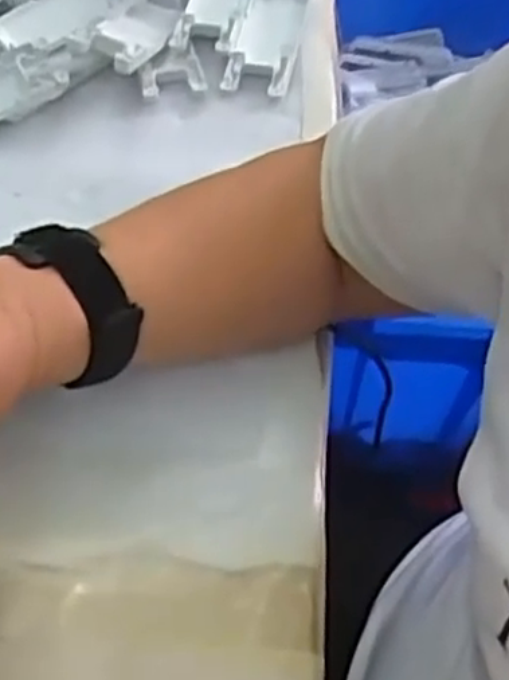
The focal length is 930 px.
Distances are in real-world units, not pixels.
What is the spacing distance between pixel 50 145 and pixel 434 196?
0.865ft

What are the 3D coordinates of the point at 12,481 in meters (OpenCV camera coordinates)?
(-0.103, 0.060, 0.392)

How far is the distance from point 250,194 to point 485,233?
0.427 feet

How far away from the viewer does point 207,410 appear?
42.7cm

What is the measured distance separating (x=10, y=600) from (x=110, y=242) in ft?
0.515

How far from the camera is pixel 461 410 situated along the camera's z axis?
2.114 feet

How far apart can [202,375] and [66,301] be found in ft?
0.325

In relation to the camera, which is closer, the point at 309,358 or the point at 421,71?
the point at 309,358

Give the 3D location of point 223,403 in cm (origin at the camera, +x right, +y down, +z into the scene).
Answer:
(-1.4, 2.9, 43.0)

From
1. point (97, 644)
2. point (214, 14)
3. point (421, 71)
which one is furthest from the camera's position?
point (421, 71)

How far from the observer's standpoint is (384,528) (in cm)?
64.9

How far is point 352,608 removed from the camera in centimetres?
62.2

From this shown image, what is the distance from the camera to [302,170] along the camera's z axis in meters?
0.437

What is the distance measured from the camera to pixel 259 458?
42.2 cm

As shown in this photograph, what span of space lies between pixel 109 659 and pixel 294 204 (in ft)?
0.699

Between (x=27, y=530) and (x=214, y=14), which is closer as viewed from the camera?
(x=27, y=530)

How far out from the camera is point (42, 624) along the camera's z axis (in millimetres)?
364

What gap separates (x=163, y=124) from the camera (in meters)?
0.550

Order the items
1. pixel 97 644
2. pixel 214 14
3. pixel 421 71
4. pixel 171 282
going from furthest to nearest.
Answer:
pixel 421 71, pixel 214 14, pixel 171 282, pixel 97 644

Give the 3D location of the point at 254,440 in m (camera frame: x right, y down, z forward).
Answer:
(0.000, 0.045, 0.425)

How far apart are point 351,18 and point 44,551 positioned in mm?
702

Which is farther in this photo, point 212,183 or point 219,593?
point 212,183

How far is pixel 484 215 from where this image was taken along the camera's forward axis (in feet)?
1.104
